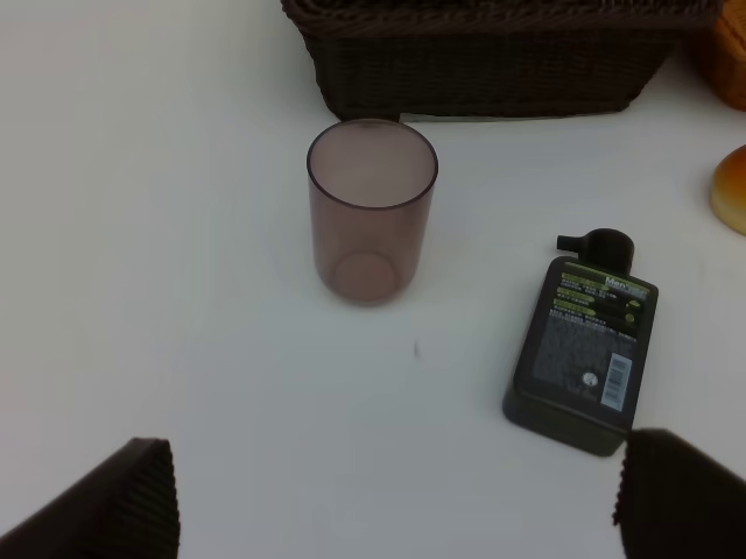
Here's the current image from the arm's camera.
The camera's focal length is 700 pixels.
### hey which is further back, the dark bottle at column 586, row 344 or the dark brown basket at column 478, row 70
The dark brown basket, by depth.

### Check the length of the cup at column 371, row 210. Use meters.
About 0.111 m.

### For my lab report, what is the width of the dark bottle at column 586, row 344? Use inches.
Around 2.5 in across.

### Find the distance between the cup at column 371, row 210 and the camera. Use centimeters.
It's roughly 35.3 cm from the lens.

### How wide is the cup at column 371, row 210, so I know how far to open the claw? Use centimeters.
About 6.4 cm across.

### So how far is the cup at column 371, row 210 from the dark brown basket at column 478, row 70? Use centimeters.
I'd say 18.6 cm.

